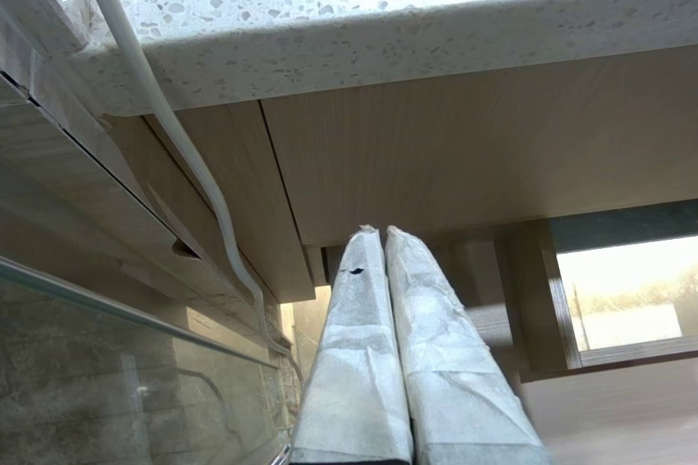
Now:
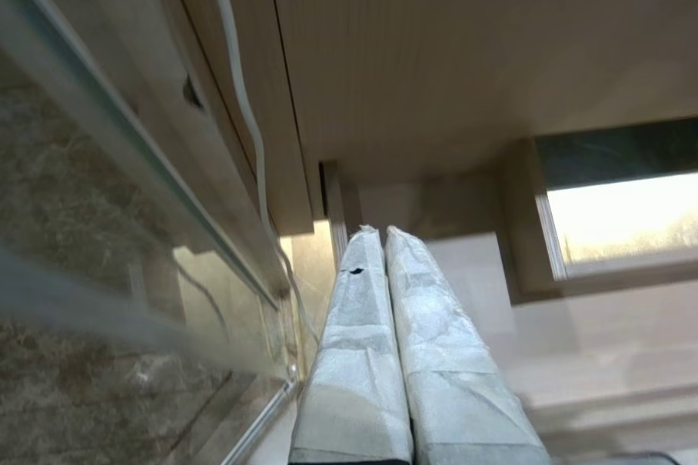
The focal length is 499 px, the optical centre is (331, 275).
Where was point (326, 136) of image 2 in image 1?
[330, 240]
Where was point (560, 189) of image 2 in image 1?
[571, 252]
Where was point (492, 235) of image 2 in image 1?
[501, 308]
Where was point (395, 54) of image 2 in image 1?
[407, 187]
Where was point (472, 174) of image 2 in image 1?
[481, 241]
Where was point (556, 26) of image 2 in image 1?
[582, 158]
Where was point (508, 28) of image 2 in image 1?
[530, 163]
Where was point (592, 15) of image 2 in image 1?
[622, 149]
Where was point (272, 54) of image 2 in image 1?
[273, 196]
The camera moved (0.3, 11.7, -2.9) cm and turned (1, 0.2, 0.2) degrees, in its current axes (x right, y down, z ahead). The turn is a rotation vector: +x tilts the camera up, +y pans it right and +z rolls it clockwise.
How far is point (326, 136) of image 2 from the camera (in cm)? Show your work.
Match in image 1: (330, 240)
Lens distortion: small
Corrected for the turn = (330, 240) rotated by (-1, -0.2, -0.2) degrees = (328, 249)
Parallax in y = 249 - 136 = 113 px
Pixels from centre = 249 - 275 = -26 px
Depth = (focal length * move down - pixels from centre * move ahead) / parallax = (499 * 11.7 - (-26) * (-2.9)) / 113 = (5838.3 - 75.4) / 113 = 5762.9 / 113 = 51.0 cm
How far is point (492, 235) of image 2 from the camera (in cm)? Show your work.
Match in image 1: (501, 308)
Lens distortion: small
Corrected for the turn = (501, 308) rotated by (-1, -0.2, -0.2) degrees = (499, 316)
Parallax in y = 316 - 235 = 81 px
Pixels from centre = 316 - 275 = 41 px
Depth = (focal length * move down - pixels from centre * move ahead) / parallax = (499 * 11.7 - 41 * (-2.9)) / 81 = (5838.3 - (-118.9)) / 81 = 5957.2 / 81 = 73.5 cm
